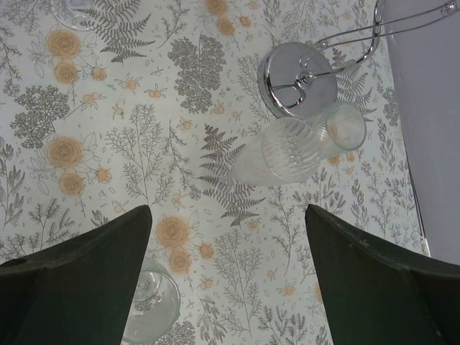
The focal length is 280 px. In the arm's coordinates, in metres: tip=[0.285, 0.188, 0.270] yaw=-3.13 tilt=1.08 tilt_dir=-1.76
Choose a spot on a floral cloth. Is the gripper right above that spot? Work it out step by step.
Floral cloth: pixel (126, 113)
Going straight down, the gripper lands at: (165, 219)
Offset right in the picture ~ -0.058 m
Offset up in the picture ~ 0.144 m
Picture right, in the arm's axes = (cos(yaw), sin(yaw)) = (cos(-3.13), sin(-3.13)) = (-1.000, -0.012)
Picture up, in the arm's axes = (-sin(yaw), cos(yaw)) = (0.012, -1.000)
Move = offset right * picture right + offset up * picture up = -0.058 * (-1.000, -0.012) + 0.144 * (0.012, -1.000) = (0.060, -0.143) m
Target = tip + move = (0.285, 0.188) + (0.060, -0.143) = (0.345, 0.045) m
Distance to move = sqrt(0.060**2 + (-0.143)**2) = 0.155 m
Lined up (within 0.02 m)? 0.155 >= 0.02, so no
